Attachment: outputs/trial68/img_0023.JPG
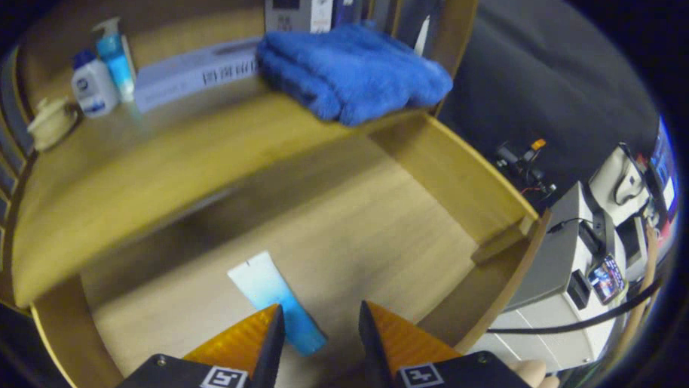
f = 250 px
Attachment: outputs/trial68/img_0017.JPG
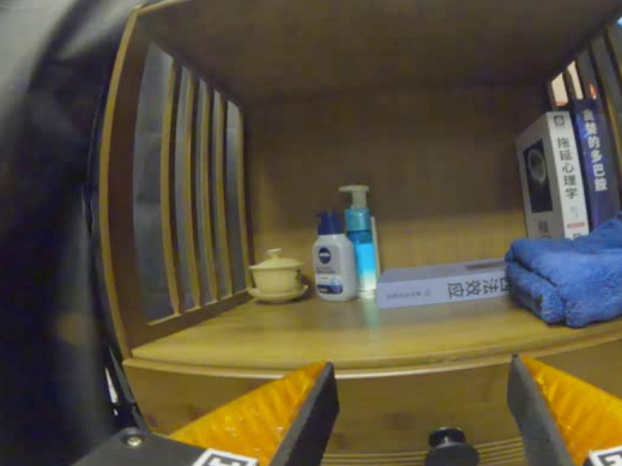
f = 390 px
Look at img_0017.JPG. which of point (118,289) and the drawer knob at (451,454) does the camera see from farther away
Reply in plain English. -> Point (118,289) is the farther one.
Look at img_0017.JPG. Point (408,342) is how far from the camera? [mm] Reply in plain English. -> I'd estimate 300mm.
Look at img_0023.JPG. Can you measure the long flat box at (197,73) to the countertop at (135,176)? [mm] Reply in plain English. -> roughly 171mm
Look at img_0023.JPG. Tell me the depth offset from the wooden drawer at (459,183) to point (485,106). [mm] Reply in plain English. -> 592mm more distance.
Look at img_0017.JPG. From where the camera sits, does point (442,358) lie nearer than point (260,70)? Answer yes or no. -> Yes
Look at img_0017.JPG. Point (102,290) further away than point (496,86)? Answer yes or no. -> Yes
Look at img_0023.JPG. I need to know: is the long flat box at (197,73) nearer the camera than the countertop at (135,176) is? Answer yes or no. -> No
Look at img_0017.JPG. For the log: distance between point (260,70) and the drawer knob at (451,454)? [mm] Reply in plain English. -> 553mm
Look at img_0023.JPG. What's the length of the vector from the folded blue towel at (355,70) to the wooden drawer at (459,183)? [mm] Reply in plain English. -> About 191mm, straight-line.
